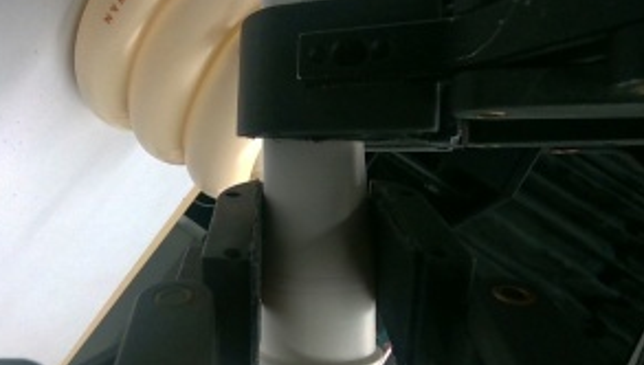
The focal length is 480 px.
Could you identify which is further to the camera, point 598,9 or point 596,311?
point 596,311

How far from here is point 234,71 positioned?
180mm

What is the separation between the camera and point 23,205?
236mm

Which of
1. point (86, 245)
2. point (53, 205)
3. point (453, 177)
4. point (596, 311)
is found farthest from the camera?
point (596, 311)

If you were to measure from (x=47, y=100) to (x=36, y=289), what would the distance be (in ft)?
0.507

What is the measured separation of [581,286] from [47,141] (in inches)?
99.58

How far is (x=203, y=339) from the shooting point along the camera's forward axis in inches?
2.26

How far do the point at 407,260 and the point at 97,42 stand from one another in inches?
6.73

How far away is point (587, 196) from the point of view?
96.74 inches

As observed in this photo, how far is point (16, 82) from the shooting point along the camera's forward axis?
0.614 feet

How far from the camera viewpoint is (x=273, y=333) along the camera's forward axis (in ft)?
0.289

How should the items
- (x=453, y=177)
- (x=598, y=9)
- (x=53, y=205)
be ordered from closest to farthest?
(x=598, y=9) < (x=53, y=205) < (x=453, y=177)

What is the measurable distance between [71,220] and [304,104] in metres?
0.268

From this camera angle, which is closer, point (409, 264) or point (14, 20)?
point (409, 264)

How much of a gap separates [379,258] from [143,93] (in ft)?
0.465

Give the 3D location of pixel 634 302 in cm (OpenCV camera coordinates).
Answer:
(143.6, 55.8, 234.5)

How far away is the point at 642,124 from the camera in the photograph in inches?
3.29

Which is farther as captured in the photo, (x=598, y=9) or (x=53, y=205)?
(x=53, y=205)

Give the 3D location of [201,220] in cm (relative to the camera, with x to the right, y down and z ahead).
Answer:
(-43.8, 13.9, 168.3)

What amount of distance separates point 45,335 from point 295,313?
13.78 inches

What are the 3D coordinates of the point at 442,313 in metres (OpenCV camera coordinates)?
(0.018, 0.020, 0.073)

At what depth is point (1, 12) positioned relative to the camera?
16.3 centimetres

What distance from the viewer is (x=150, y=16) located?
189mm
